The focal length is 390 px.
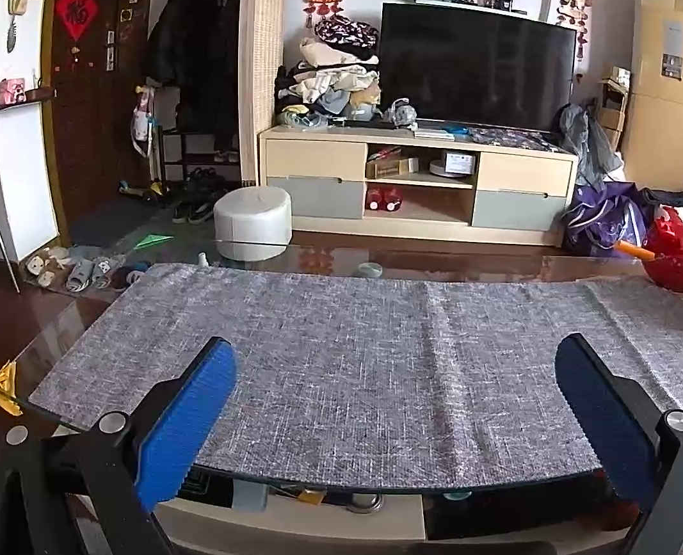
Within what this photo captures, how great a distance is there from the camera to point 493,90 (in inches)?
70.26

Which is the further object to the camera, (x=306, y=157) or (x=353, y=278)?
(x=306, y=157)

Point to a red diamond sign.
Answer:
(76, 9)

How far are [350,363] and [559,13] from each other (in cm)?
228.0

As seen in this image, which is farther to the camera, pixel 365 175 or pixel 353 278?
pixel 365 175

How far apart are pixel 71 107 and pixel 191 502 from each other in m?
2.21

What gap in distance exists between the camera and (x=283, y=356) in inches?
19.65

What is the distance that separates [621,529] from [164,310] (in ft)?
2.78

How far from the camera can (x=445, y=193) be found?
6.438ft

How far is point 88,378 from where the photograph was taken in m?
0.43

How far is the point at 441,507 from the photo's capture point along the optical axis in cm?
46.3

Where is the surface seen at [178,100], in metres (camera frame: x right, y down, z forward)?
(-0.991, -0.992, 2.010)

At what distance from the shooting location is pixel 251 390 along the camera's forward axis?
0.44 meters

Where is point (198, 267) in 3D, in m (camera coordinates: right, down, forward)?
(-0.267, -0.013, 0.702)

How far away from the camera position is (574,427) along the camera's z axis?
14.27 inches

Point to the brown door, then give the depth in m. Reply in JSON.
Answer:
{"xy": [97, 86], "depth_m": 1.901}

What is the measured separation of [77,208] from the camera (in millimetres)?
1919

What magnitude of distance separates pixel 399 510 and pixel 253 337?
1.006ft

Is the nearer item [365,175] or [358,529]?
[358,529]
